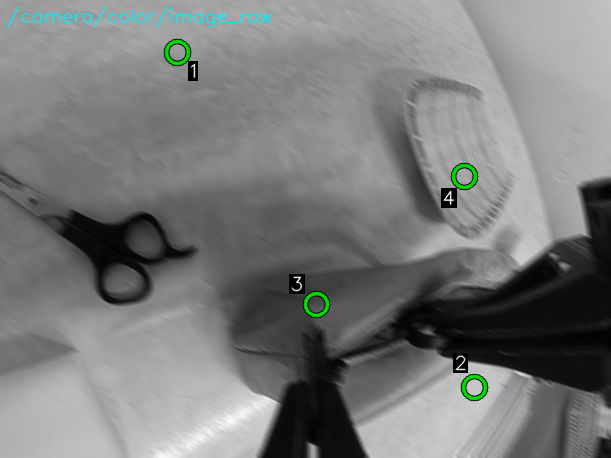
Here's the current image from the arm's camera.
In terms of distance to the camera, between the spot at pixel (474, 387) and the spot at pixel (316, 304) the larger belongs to the spot at pixel (474, 387).
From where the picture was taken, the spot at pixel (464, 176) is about 35.6 cm away.
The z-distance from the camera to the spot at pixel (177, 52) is 20.0 cm.
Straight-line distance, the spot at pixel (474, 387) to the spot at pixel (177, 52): 44.3 cm.
